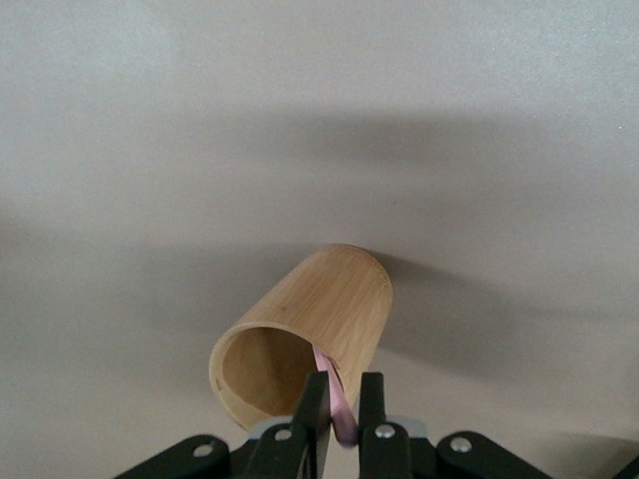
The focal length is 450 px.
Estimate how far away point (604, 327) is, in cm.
31.8
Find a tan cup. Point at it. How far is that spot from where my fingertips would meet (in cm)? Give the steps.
Where the fingertips would meet: pixel (344, 394), depth ~ 16.4 cm
Tan cup: pixel (331, 304), depth ~ 26.4 cm
Ahead = object depth - fingertip depth = 26.4 - 16.4 = 10.0 cm
Right of the fingertips ~ -1.4 cm
Down from the fingertips ~ -1.7 cm
Distance = sqrt(ahead**2 + right**2 + down**2) = sqrt(10.0**2 + (-1.4)**2 + (-1.7)**2) = 10.2 cm
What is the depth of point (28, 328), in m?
0.46
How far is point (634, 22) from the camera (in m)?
0.26
